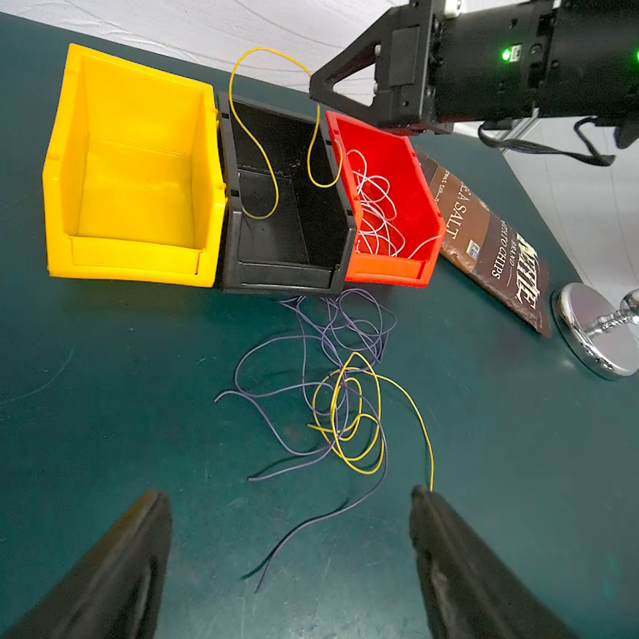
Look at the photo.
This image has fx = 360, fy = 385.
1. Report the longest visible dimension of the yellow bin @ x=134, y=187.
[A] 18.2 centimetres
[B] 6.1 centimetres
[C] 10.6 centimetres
A
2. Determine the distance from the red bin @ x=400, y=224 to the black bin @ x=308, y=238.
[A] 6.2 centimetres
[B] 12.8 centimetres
B
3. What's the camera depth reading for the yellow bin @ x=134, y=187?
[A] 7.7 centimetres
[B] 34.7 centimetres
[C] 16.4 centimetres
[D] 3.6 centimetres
B
